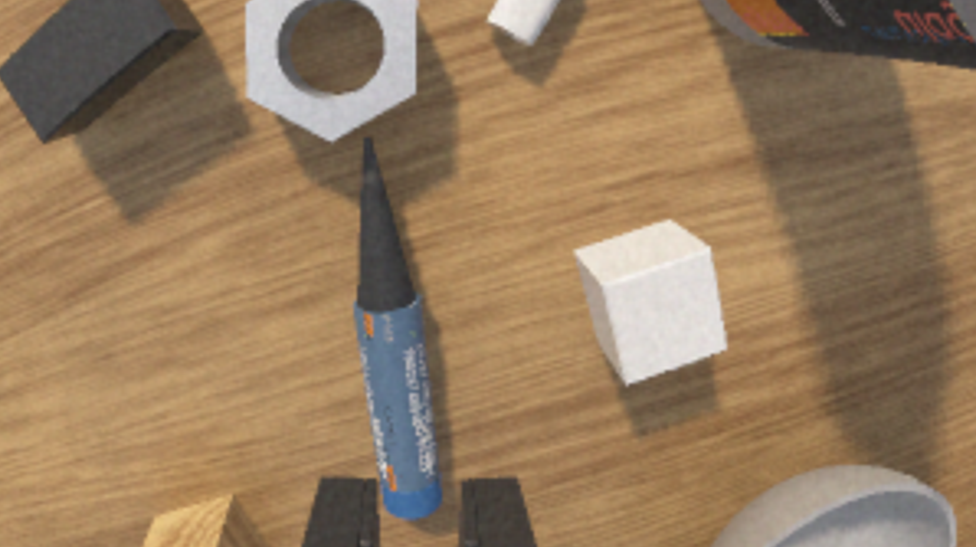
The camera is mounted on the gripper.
fingertip approach offset of the marker at pixel (394, 358):
4.4 centimeters
the surface at (90, 437) lateral side vs the fingertips:
left
fingertip centering move for the marker at pixel (394, 358):
0.6 centimeters to the left and 1.5 centimeters up
gripper tip distance to the block at pixel (99, 47):
12.9 centimeters
the block at pixel (653, 299) side relative to gripper (left/right):
right
shift to point the gripper at the nut at pixel (270, 31):
3.2 centimeters to the left and 9.8 centimeters up
Gripper-view vertical move to the block at pixel (653, 299):
up
